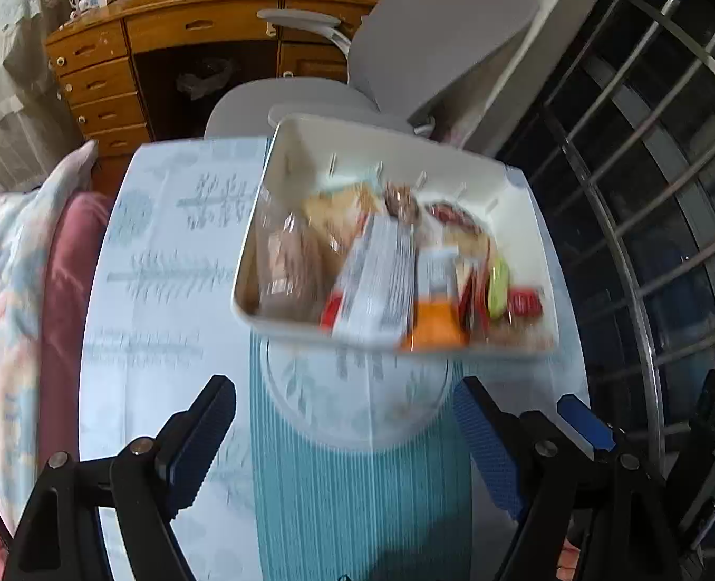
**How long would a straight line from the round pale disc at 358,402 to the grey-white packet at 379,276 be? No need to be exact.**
The distance is about 147 mm.

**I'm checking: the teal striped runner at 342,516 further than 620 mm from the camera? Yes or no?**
No.

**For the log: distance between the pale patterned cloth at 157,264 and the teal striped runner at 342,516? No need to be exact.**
347 mm

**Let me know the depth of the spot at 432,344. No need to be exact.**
That's 234 mm.

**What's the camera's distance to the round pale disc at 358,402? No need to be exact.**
It's about 323 mm away.

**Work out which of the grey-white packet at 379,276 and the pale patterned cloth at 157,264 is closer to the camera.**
That's the grey-white packet.

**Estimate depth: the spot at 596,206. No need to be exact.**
Around 495 mm.

